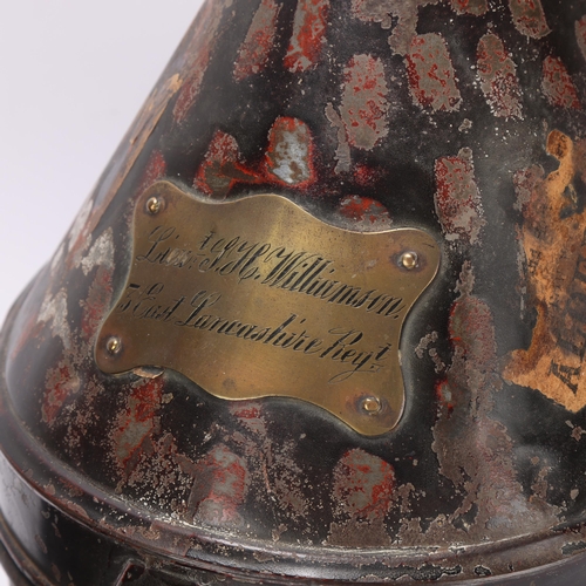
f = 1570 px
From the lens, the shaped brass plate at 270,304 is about 44 centimeters away.
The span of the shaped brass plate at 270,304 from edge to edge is 8 centimeters.
